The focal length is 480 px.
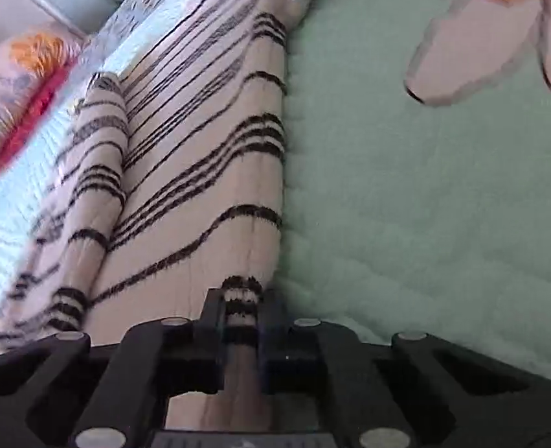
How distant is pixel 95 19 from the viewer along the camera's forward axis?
93.29 inches

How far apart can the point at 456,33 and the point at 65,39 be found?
5.407 ft

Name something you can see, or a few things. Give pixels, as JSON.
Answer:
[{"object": "cream sweater", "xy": [193, 126]}]

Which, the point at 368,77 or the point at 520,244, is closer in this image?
the point at 520,244

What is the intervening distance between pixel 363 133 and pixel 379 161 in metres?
0.017

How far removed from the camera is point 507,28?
0.420ft

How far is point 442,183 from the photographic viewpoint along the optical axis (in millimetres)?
119

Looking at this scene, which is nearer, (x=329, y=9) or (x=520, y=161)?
(x=520, y=161)

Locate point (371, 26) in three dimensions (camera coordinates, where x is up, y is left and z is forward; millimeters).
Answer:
(82, -41, 189)

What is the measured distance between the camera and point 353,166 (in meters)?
0.149

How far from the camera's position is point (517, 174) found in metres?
0.103

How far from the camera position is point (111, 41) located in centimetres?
99.6

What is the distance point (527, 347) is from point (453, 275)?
0.026 metres

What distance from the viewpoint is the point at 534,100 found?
4.29 inches

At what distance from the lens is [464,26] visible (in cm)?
14.4

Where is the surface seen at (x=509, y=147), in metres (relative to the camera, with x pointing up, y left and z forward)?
(0.018, -0.058, 0.109)

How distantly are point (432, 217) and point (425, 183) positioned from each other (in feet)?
0.038

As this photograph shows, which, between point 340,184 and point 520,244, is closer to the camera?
point 520,244
